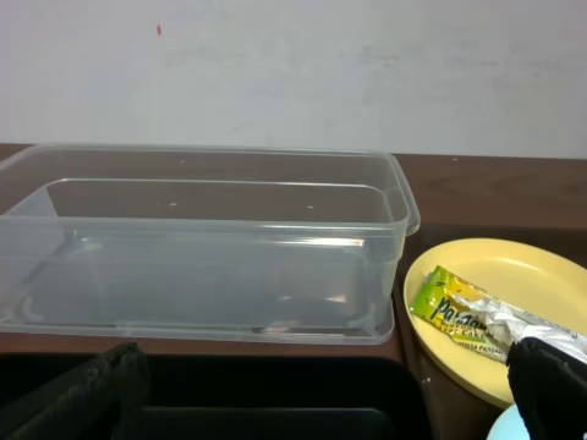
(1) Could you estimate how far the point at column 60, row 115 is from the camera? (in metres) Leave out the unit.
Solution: 0.598
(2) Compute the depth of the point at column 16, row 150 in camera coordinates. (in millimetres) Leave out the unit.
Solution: 606
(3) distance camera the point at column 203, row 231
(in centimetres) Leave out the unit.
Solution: 25.9
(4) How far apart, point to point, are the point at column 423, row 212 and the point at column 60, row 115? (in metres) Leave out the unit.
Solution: 0.527
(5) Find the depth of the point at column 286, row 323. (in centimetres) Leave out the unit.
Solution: 30.6
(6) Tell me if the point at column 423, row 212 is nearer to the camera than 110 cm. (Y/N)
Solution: Y.
